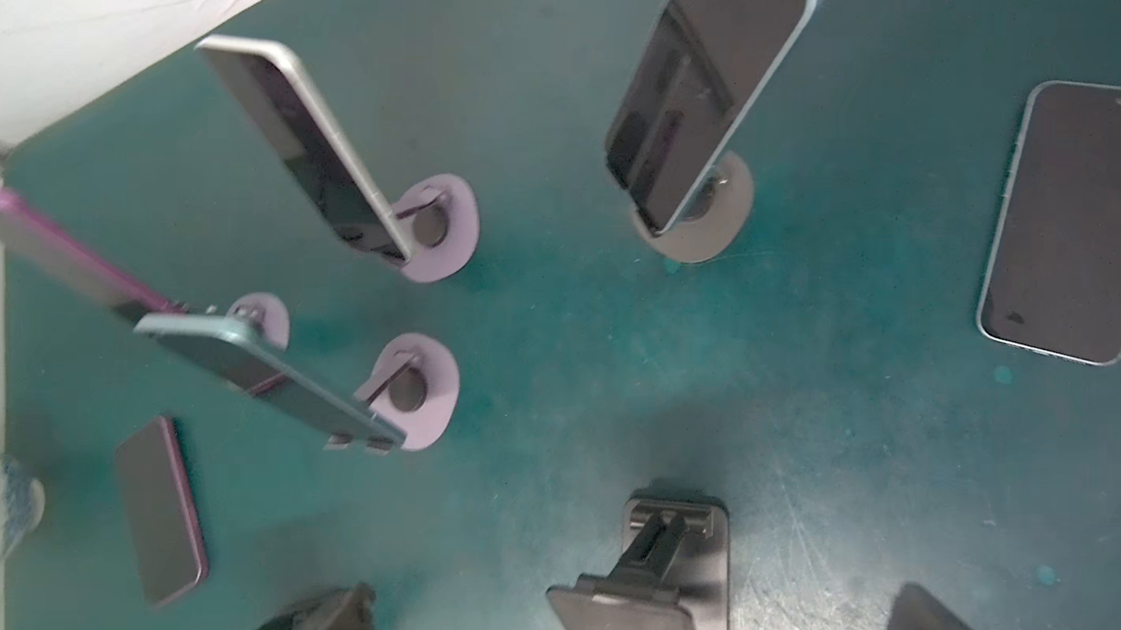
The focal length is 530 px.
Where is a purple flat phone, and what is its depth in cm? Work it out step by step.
Location: (162, 510)
Opposite edges: (143, 427), (180, 595)
Apparent size = sqrt((180 - 143)**2 + (595 - 427)**2) = 172 px
Real size ~ 15.2 cm
Depth = focal length * real size / apparent size = 530 * 15.2 / 172 = 46.8 cm
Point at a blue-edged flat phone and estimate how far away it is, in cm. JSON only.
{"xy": [1082, 221], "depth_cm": 30.3}
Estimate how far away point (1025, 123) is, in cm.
31.8
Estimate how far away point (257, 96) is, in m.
0.309
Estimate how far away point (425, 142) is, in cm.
46.1
